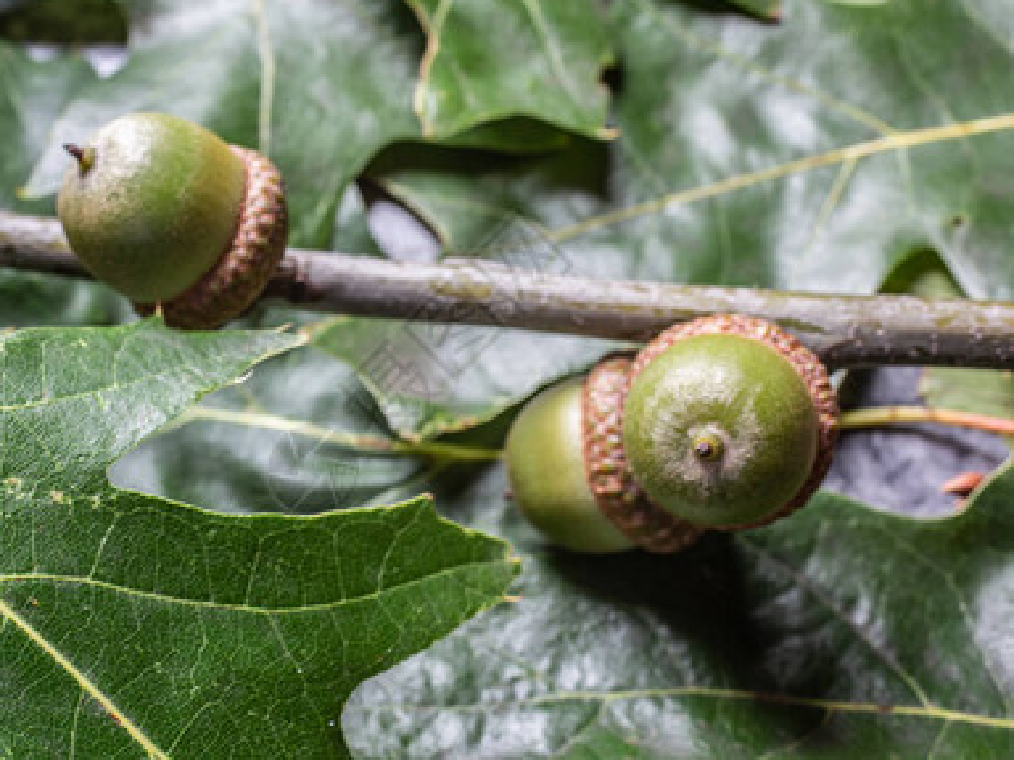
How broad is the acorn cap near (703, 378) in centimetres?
1.6 cm.
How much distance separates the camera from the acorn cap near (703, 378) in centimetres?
12.1 cm.
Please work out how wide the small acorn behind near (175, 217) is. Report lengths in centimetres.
1.3 cm.
